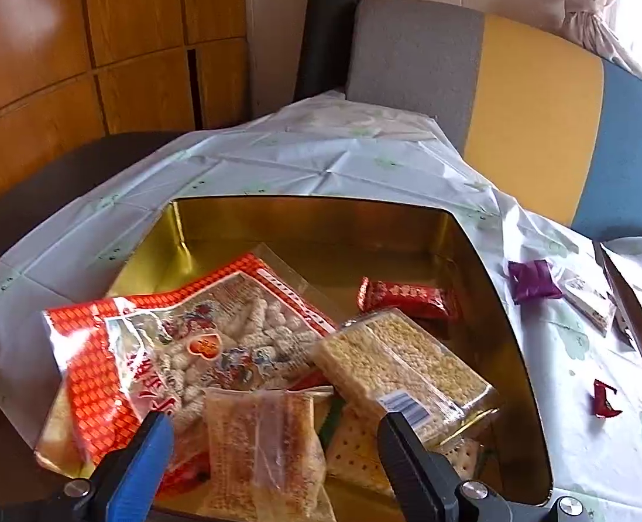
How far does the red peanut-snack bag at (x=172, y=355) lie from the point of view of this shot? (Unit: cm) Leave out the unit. 23.1
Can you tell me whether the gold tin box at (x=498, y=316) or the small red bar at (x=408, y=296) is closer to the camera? gold tin box
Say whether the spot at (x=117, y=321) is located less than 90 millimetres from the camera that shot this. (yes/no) no
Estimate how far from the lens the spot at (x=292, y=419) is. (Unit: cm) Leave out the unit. 17.2
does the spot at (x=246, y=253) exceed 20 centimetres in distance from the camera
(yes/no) yes
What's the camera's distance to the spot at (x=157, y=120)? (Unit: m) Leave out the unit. 0.973
